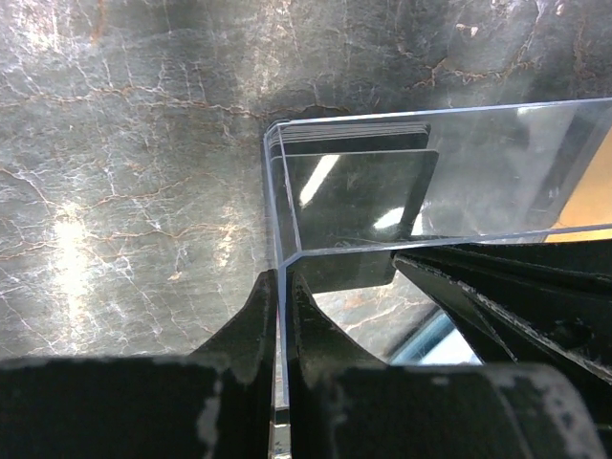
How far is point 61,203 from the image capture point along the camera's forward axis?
0.143 m

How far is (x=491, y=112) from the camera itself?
0.169 m

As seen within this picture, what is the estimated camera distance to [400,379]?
0.033 meters

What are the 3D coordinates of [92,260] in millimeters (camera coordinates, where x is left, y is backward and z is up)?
(88, -166, -13)

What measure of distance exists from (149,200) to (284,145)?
0.055 m

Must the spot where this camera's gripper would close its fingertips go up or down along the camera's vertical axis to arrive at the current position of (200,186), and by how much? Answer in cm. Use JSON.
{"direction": "up", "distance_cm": 3.5}

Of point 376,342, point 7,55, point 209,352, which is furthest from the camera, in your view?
point 376,342

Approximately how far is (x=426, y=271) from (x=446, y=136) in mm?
56

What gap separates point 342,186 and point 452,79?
0.055 meters

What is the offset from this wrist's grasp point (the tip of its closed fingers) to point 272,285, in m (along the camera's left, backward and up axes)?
(0.002, 0.021, 0.002)

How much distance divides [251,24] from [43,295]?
141 millimetres

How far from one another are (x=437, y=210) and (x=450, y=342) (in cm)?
13.4

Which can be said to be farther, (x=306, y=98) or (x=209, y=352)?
(x=306, y=98)

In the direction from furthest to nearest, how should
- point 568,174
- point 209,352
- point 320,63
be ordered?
1. point 568,174
2. point 320,63
3. point 209,352

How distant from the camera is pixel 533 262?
13.3 cm

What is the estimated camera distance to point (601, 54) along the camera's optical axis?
0.163 metres

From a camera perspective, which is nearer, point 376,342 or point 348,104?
point 348,104

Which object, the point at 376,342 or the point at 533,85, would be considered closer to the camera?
the point at 533,85

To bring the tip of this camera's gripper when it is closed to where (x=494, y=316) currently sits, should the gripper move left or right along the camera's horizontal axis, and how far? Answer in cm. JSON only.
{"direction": "right", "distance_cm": 6.8}

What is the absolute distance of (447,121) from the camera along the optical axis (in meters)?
0.166

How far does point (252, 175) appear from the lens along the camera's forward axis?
0.519ft

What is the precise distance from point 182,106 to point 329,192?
2.35 inches

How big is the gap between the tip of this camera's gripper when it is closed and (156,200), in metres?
0.057

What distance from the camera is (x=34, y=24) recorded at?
10.4 cm

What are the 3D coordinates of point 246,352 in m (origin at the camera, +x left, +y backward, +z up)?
(0.012, -0.080, -0.024)

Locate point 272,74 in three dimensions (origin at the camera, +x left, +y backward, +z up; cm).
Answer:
(1.1, -13.2, 5.0)

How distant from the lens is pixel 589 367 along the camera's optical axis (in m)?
0.102
